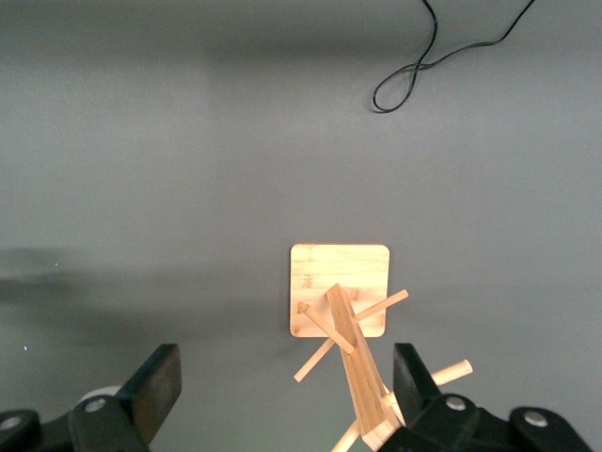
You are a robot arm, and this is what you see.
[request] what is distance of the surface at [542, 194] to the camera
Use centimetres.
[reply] Close to 59.8 cm.
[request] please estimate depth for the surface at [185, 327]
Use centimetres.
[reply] It's roughly 61.6 cm from the lens.
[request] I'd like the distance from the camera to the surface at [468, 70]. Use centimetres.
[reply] I'd estimate 56.0 cm.
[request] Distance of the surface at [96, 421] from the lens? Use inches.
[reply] About 3.9 in.
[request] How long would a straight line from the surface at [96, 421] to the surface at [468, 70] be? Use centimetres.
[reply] About 63.2 cm apart.
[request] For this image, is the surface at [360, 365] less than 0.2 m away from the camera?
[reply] Nope.
